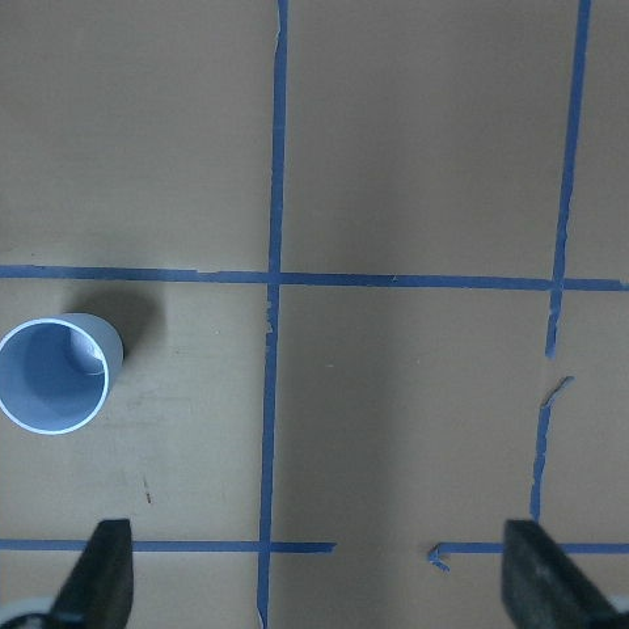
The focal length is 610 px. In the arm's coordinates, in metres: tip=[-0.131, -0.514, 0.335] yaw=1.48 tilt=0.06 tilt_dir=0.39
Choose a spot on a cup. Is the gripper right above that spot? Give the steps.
Cup: pixel (57, 366)
Where the gripper would land: (268, 318)
Error right in the image ≈ -0.173 m
Error up in the image ≈ -0.036 m
Image right, in the arm's axes = (cos(yaw), sin(yaw)) = (cos(1.48), sin(1.48)) = (0.091, 0.996)
Image up, in the arm's axes = (-sin(yaw), cos(yaw)) = (-0.996, 0.091)
Move = error right × image right + error up × image up = -0.173 × (0.091, 0.996) + (-0.036) × (-0.996, 0.091) = (0.020, -0.176) m
New position = tip + move = (-0.131, -0.514) + (0.020, -0.176) = (-0.111, -0.690) m
Distance to move = √(0.020² + (-0.176)²) = 0.177 m
Lined up (within 0.02 m)? 0.177 ≥ 0.02, so no
